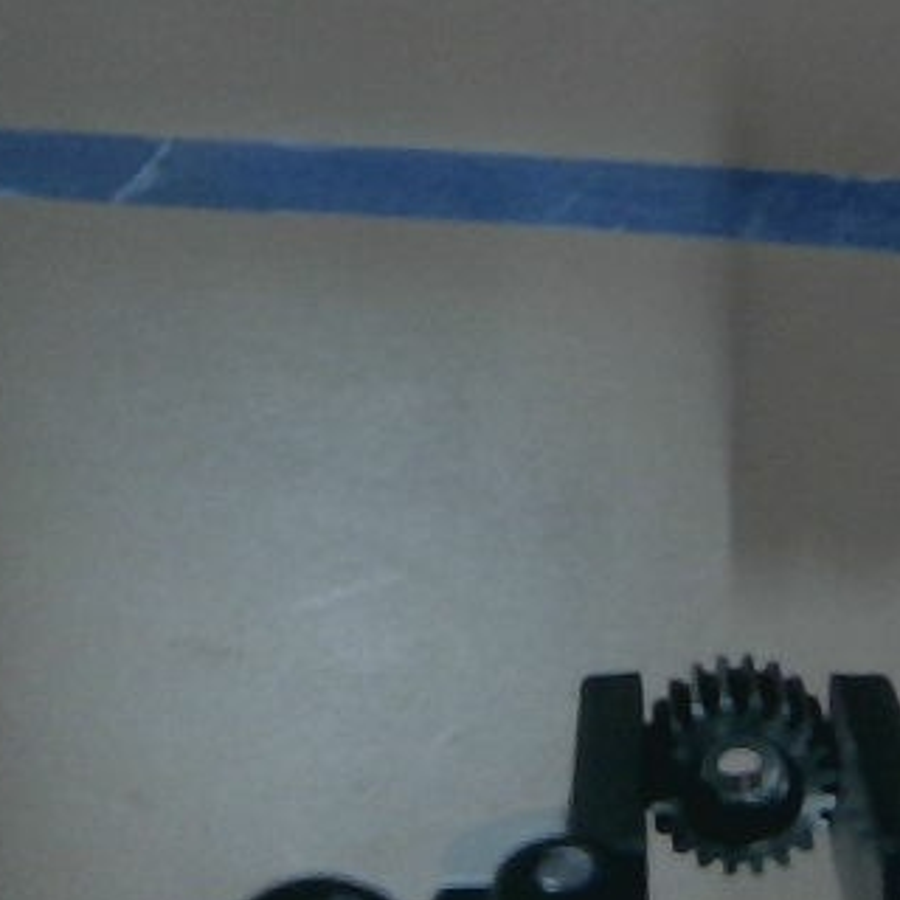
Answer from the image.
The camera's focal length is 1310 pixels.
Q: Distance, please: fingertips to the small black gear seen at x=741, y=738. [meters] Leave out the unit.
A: 0.014
